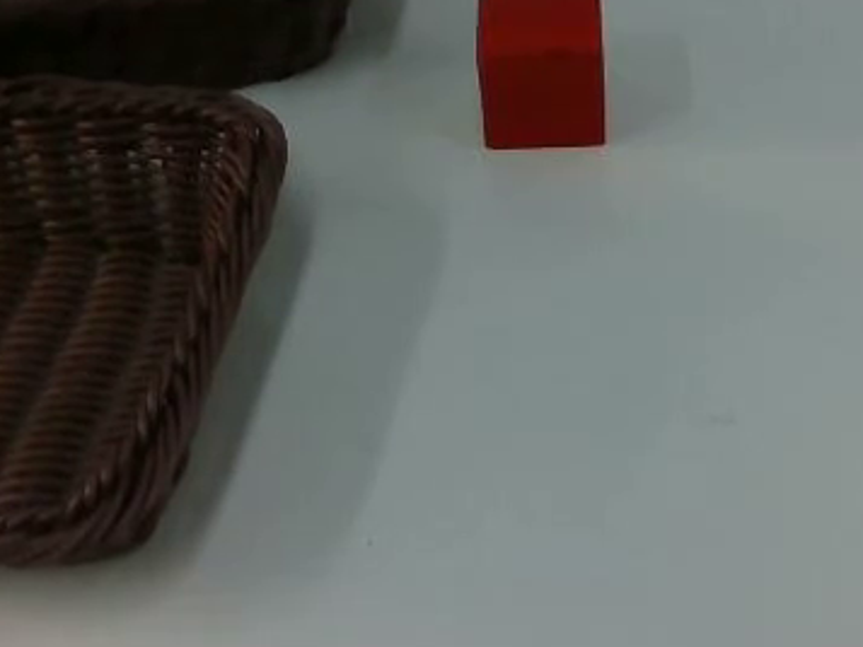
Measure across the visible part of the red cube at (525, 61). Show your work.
True size ≈ 4.7 cm
Edge pixels: (479, 63), (602, 58)
Size in the image = √((602 - 479)² + (63 - 58)²) = 123 px
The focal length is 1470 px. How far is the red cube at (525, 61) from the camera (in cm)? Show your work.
Distance = focal length × true size / size in the image = 1470 × 4.7 / 123 = 56.2 cm
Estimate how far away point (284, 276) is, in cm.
55.3
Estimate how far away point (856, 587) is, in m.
0.453
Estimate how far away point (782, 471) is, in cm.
48.3
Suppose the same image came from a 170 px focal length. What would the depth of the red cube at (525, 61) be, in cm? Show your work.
Distance = focal length × true size / size in the image = 170 × 4.7 / 123 = 6.5 cm
